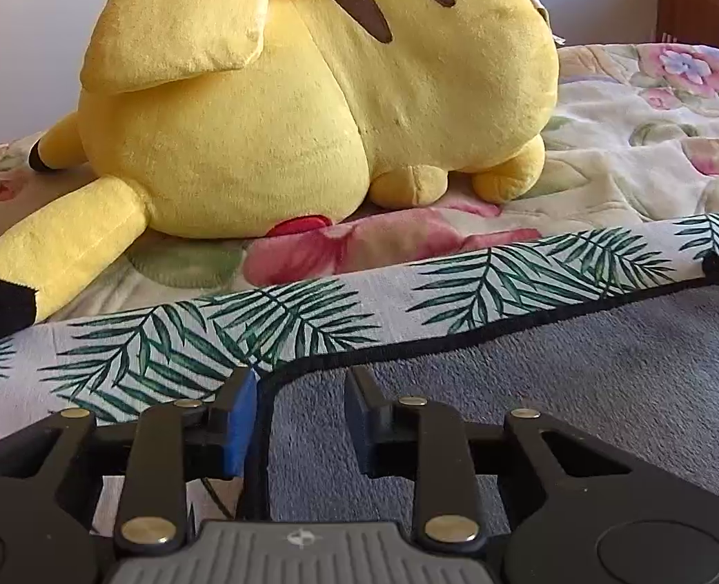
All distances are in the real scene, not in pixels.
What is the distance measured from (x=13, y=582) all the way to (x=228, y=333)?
219 mm

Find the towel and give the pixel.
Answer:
(541,404)

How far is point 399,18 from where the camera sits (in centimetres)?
33.2

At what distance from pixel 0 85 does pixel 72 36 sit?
268 mm

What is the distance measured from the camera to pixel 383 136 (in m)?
0.355

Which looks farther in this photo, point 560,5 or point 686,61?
point 560,5

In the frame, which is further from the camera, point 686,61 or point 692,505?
point 686,61

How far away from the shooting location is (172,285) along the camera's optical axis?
0.326 m

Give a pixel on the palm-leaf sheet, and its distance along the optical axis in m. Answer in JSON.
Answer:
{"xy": [175, 342], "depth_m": 0.255}

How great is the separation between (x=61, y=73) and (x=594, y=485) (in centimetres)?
149.9

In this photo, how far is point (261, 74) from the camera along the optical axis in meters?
0.303

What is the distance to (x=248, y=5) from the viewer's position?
28.3cm

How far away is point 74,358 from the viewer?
0.803 ft

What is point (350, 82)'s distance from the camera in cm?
33.7

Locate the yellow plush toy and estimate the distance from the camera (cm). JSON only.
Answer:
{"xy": [320, 87], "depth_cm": 32.6}

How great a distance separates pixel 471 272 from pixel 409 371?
0.296 feet

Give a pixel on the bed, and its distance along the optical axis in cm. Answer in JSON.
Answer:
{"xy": [644, 128], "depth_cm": 51.2}

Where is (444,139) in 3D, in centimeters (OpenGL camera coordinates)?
(6.4, 11.1, -36.6)

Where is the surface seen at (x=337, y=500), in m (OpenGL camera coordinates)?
(-0.007, -0.074, -0.173)

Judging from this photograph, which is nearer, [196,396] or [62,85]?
[196,396]

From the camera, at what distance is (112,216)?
0.974 feet
